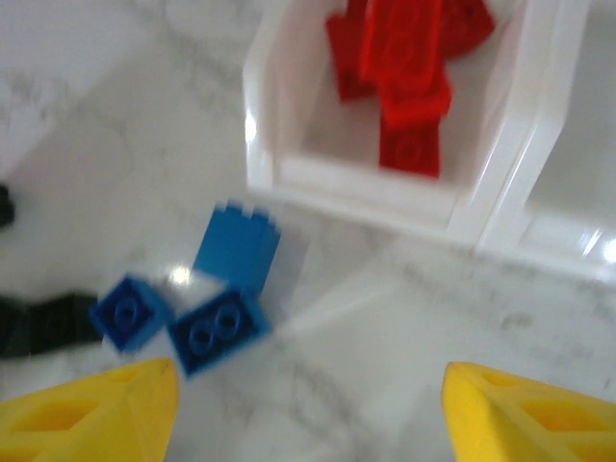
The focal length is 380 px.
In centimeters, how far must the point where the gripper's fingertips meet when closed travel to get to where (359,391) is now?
12.1

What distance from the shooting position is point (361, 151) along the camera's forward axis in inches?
9.08

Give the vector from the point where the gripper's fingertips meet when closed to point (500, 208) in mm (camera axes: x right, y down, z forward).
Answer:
(82, -47, 69)

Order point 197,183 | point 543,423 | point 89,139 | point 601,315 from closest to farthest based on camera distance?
point 543,423
point 601,315
point 197,183
point 89,139

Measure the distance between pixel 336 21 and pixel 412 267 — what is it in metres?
0.147

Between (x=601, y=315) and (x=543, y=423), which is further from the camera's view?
(x=601, y=315)

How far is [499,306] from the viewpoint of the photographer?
0.657 feet

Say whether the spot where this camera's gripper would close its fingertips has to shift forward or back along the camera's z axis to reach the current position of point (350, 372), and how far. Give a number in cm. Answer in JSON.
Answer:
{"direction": "forward", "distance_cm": 11.1}

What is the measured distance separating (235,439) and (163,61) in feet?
0.842

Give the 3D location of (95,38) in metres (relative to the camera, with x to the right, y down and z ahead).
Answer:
(-0.164, -0.151, 0.290)

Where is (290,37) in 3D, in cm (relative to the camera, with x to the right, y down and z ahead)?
(-0.9, -9.6, 18.4)

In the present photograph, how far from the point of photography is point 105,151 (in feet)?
0.863

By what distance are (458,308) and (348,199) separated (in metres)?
0.084

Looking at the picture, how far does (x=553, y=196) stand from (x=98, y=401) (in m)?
0.228

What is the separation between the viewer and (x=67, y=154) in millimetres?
268

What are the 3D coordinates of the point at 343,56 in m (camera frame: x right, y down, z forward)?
(0.020, -0.098, 0.209)

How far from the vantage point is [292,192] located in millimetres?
198

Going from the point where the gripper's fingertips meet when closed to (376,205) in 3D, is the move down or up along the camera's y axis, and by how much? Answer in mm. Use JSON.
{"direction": "up", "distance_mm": 50}

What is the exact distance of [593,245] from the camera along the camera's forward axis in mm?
162

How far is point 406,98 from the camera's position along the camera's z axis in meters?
0.181

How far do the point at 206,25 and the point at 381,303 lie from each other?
233mm

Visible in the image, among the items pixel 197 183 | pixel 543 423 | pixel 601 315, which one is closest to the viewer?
pixel 543 423

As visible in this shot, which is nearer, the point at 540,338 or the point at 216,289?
the point at 540,338

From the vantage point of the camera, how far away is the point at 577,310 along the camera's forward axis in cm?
19.4

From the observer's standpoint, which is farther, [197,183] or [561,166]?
[197,183]

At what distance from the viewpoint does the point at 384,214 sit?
0.188m

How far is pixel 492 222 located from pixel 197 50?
23.1 cm
